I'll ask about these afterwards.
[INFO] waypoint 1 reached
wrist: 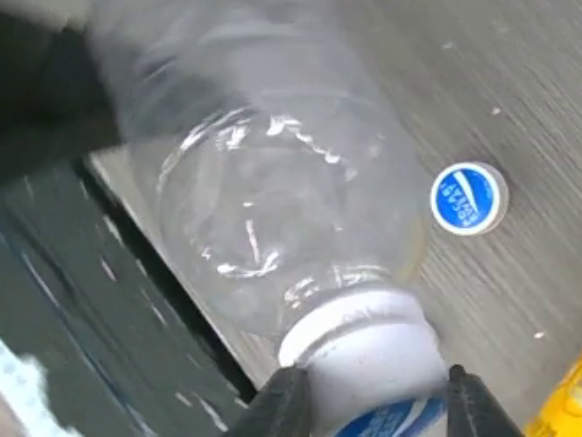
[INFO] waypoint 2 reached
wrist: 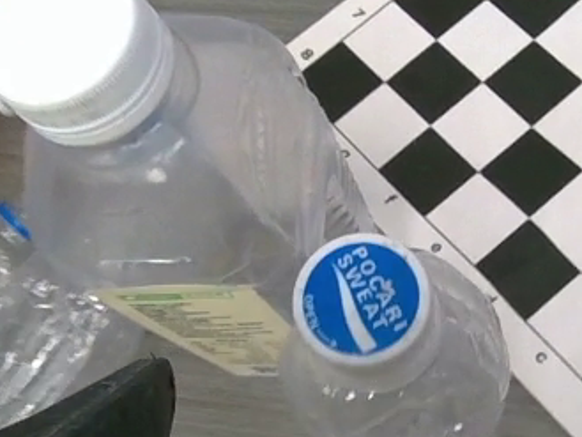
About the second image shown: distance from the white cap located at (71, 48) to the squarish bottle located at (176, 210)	2 inches
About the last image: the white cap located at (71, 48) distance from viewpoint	7 inches
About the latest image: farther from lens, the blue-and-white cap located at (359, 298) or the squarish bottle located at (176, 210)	the squarish bottle
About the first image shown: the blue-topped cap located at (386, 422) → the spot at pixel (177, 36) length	4 inches
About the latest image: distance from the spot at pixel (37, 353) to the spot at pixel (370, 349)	10 inches
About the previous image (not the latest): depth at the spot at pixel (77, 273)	17 inches
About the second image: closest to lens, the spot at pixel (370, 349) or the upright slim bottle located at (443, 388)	the spot at pixel (370, 349)
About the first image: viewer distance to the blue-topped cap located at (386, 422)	6 inches
